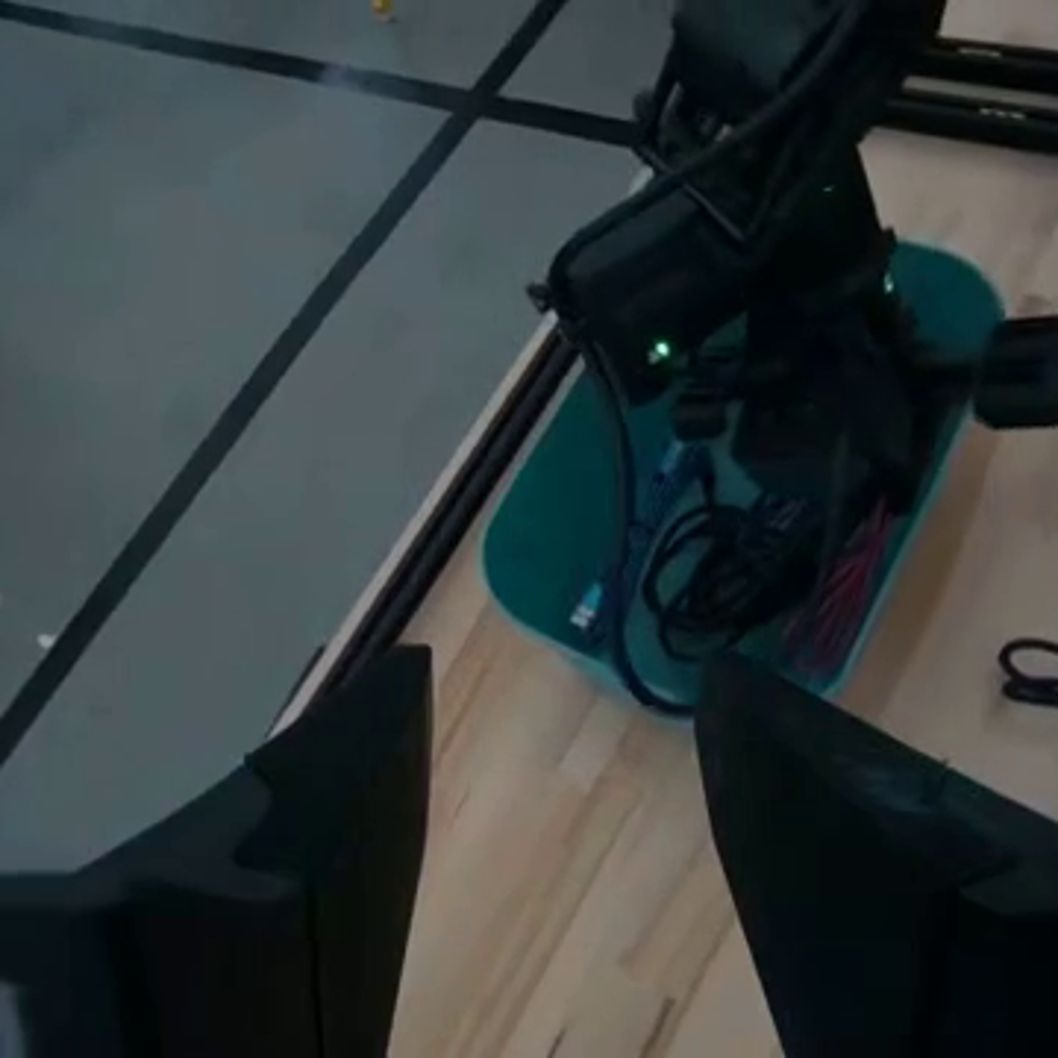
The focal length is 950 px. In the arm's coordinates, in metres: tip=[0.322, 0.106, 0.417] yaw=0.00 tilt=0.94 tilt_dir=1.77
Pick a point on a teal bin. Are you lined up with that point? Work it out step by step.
Teal bin: pixel (551, 533)
Going straight down, the gripper lands at: (750, 1034)
Gap right in the picture ≈ -0.073 m
Gap up in the picture ≈ 0.253 m
Picture right, in the arm's axes = (cos(yaw), sin(yaw)) = (cos(0.00), sin(0.00)) = (1.000, 0.000)
Picture up, in the arm's axes = (-sin(yaw), cos(yaw)) = (0.000, 1.000)
Move = gap right × picture right + gap up × picture up = -0.073 × (1.000, 0.000) + 0.253 × (0.000, 1.000) = (-0.073, 0.253) m
New position = tip + move = (0.322, 0.106) + (-0.073, 0.253) = (0.249, 0.359) m
Length of the move = √((-0.073)² + 0.253²) = 0.263 m
Lined up (within 0.02 m)? 0.263 ≥ 0.02, so no
